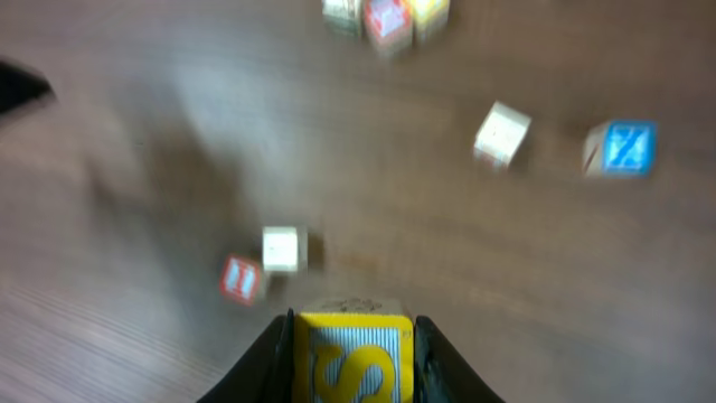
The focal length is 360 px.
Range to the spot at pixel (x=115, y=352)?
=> Around 35 cm
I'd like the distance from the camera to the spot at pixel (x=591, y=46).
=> Around 29 cm
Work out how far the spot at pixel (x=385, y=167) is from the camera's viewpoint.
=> Around 31 cm
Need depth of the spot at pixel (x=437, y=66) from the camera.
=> Around 31 cm
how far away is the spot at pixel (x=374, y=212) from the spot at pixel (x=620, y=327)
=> Around 21 cm
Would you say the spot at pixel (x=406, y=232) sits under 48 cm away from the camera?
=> Yep
